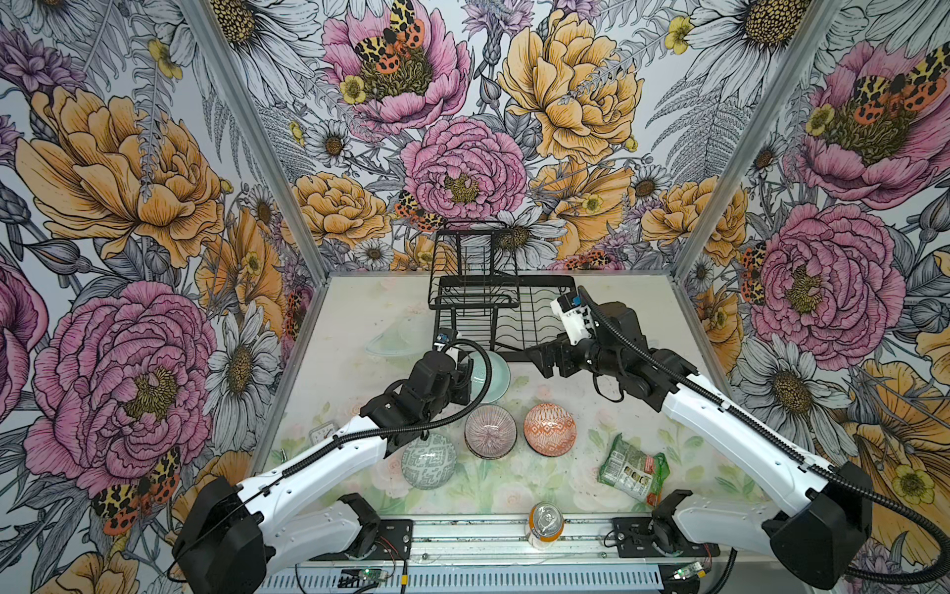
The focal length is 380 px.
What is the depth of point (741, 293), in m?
0.987
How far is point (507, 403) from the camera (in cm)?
95.1
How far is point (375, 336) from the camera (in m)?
1.084
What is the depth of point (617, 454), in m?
0.837
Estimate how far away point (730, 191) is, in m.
1.011
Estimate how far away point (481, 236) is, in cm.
116.8
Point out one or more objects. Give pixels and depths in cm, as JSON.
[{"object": "green snack packet", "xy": [642, 475], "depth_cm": 80.1}]
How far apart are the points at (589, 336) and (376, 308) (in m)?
0.698
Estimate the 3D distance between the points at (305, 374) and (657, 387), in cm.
87.8
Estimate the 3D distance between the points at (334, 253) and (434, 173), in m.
0.449
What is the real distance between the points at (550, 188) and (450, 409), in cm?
65.2
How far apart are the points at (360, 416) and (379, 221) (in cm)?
71.6
